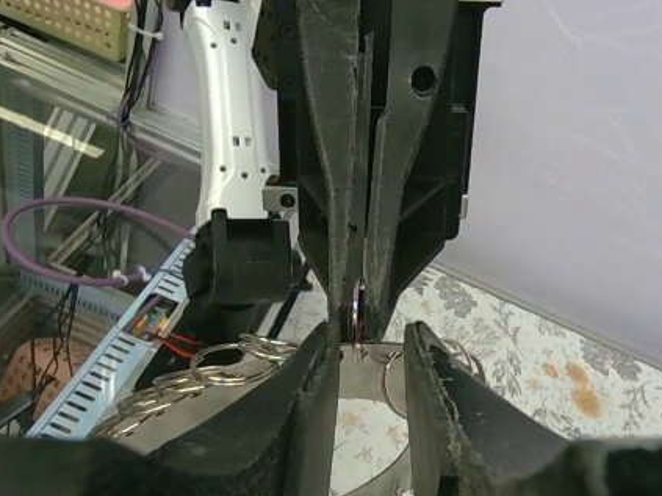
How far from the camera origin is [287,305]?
0.662 m

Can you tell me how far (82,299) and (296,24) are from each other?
469mm

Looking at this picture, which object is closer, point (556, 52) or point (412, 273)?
point (412, 273)

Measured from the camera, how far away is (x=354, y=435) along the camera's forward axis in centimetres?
56.6

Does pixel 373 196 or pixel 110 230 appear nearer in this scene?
pixel 373 196

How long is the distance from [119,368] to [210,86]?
0.255 meters

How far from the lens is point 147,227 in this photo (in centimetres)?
68.9

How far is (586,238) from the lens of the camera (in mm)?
770

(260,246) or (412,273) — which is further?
(260,246)

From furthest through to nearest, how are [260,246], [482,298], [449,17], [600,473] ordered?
[482,298]
[260,246]
[449,17]
[600,473]

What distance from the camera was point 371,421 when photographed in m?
0.586

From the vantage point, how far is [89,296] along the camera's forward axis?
1.961ft

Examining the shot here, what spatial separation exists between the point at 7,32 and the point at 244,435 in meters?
0.952

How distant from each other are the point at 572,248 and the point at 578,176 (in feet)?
0.349

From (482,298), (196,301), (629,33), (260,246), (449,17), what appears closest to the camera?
(449,17)

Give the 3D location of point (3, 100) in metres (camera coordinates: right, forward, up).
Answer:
(-0.400, 0.780, 0.180)

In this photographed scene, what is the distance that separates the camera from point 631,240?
0.752 m

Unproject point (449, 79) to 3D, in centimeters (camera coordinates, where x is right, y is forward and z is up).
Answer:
(4.1, 20.9, 5.8)

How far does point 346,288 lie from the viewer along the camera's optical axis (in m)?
0.165

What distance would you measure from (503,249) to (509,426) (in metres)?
0.764

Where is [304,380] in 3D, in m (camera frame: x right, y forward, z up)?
(-0.004, 0.104, -0.022)

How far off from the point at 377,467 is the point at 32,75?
25.73 inches

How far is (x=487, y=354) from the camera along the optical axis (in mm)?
696
